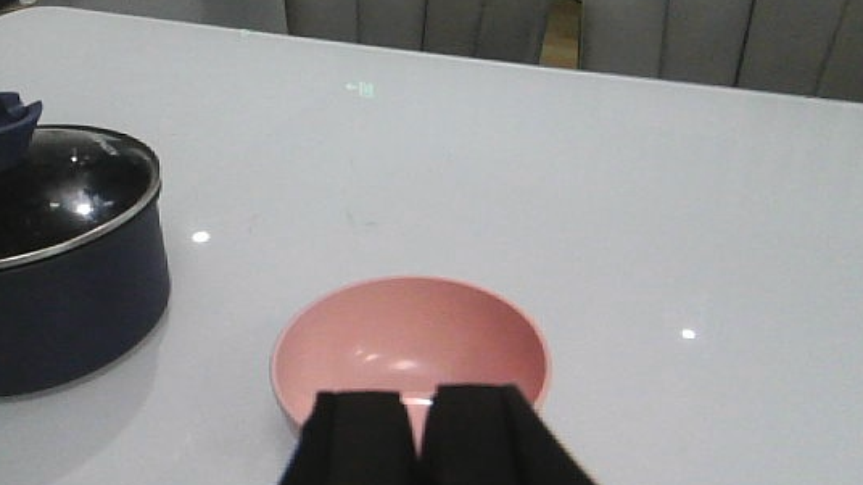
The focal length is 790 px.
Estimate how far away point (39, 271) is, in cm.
40.0
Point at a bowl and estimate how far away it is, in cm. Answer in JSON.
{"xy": [392, 334], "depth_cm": 43.8}
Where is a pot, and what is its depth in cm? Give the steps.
Pixel: (29, 265)
Edges: (29, 105), (29, 390)
Span in pixels = 390 - 105 = 285 px
Physical span ≈ 15.7 cm
Depth = focal length * physical span / span in pixels = 790 * 15.7 / 285 = 43.5 cm
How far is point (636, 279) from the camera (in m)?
0.539
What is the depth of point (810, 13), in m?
1.165
